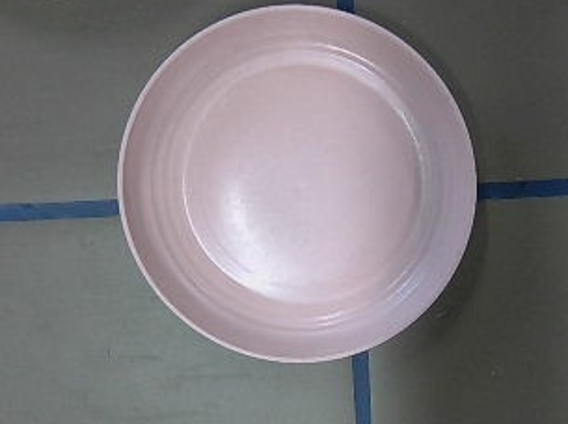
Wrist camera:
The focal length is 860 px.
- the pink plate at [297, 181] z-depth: 51.0 cm
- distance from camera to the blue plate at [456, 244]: No blue plate in this image
